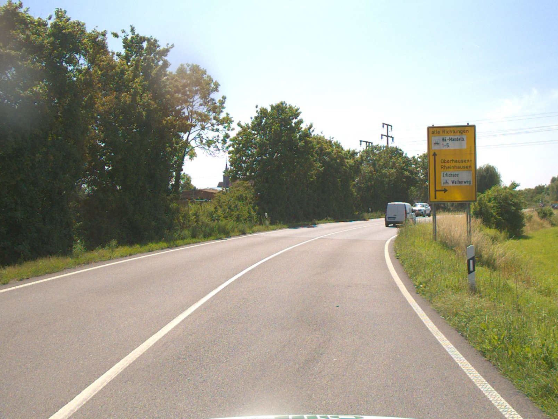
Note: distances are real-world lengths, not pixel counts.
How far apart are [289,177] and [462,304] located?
38.7 metres

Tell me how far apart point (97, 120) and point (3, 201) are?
16.9 feet

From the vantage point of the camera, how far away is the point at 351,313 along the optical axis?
27.2ft

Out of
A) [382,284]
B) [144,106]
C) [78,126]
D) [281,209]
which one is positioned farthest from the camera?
[281,209]

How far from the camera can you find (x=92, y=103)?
59.9 ft

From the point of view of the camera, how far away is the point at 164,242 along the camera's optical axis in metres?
19.9

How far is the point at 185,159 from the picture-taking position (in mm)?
28706

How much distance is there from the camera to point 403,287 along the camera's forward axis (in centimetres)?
1106

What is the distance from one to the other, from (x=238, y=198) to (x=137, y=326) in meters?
29.1

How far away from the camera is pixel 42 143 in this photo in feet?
51.9

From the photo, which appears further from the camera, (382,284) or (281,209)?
(281,209)

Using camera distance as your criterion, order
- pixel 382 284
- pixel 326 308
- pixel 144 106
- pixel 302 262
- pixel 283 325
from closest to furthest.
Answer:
pixel 283 325
pixel 326 308
pixel 382 284
pixel 302 262
pixel 144 106

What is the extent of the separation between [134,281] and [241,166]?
104ft

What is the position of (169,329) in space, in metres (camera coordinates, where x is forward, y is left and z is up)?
(7.04, 1.36, -1.42)

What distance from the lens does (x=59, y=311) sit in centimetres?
808

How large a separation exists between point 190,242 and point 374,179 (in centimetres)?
4925

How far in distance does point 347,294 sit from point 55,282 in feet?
18.2

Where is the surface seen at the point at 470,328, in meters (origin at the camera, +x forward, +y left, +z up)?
(7.16, -2.45, -1.44)

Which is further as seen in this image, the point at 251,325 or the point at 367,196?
the point at 367,196

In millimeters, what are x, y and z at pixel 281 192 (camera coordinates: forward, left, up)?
(43461, -167, 1211)

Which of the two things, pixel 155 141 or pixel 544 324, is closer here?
pixel 544 324

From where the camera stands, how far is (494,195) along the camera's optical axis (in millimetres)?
48505

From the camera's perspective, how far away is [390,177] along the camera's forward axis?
237 feet
